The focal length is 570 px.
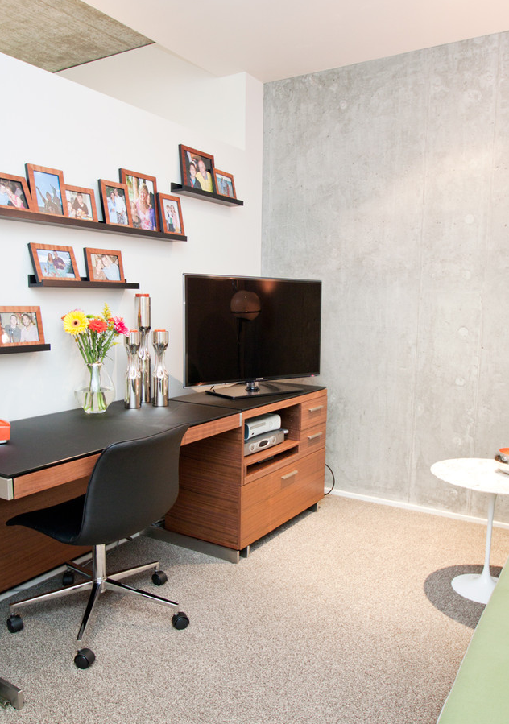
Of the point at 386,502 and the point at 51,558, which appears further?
the point at 386,502

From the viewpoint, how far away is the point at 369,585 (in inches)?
101

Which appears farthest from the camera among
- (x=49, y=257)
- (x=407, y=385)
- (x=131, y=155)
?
(x=407, y=385)

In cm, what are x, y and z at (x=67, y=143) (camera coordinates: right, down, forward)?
(-83, -97, 257)

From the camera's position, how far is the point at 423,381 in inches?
136

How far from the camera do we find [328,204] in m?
3.72

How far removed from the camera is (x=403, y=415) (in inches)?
140

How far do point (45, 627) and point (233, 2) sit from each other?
2.91m

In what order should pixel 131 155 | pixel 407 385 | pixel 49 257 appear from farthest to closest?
pixel 407 385 > pixel 131 155 > pixel 49 257

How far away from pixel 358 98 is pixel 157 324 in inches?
74.0

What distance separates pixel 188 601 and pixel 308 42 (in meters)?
2.98

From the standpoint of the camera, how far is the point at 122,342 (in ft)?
9.54

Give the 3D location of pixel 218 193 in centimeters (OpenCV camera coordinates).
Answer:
(-21, -100, 345)

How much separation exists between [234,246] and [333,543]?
193cm

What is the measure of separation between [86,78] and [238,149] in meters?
1.40

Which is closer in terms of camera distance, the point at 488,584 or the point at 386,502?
the point at 488,584

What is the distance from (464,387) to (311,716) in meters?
2.13

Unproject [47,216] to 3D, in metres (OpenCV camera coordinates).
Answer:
(-0.85, -0.60, 2.36)

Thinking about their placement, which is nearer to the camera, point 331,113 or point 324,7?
point 324,7

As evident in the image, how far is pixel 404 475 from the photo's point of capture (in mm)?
3566

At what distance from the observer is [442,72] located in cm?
330

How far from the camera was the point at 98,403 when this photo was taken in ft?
8.38

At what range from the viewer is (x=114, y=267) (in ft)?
9.16
